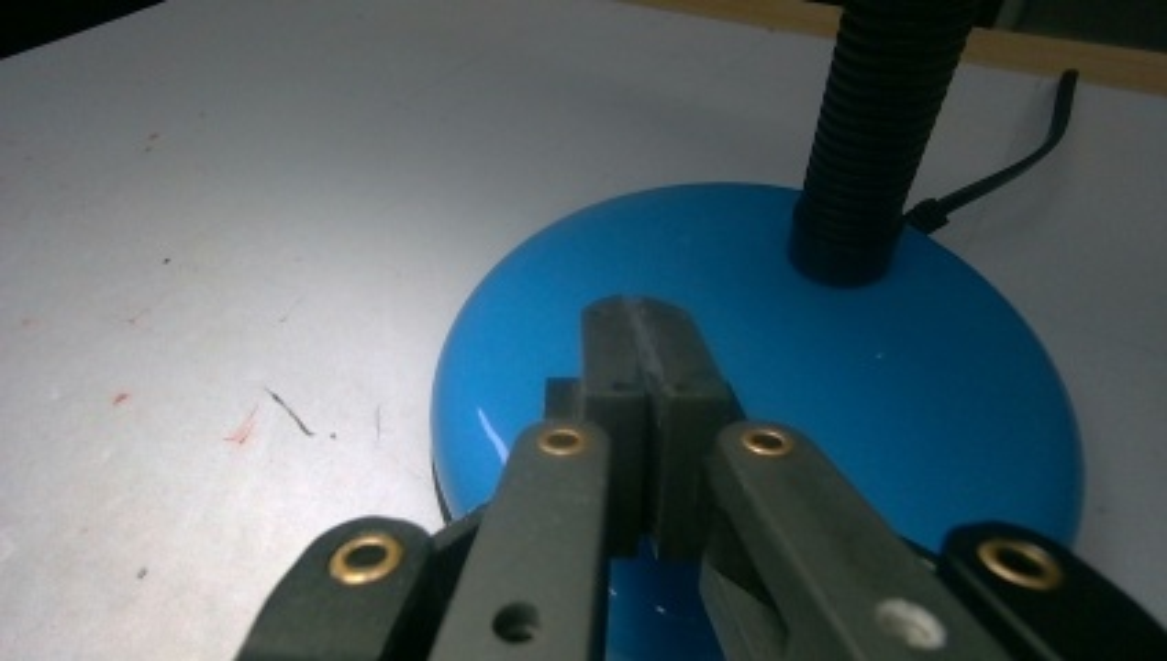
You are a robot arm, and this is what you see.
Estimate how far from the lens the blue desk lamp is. 13.5 cm.
